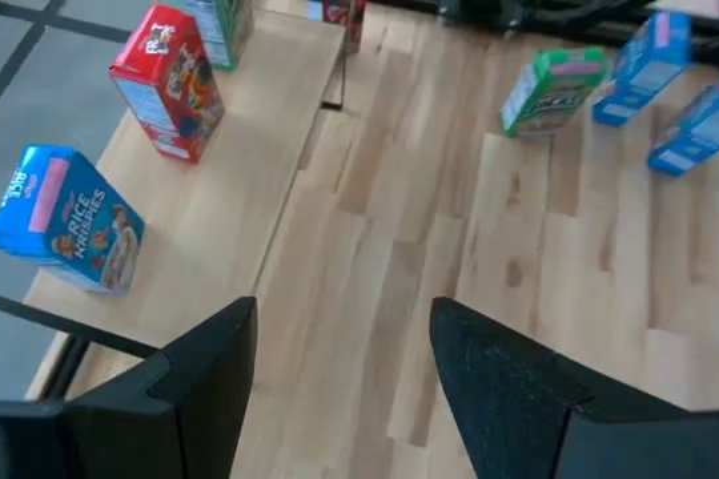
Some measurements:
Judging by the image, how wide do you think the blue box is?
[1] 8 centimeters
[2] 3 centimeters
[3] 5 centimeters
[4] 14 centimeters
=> [1]
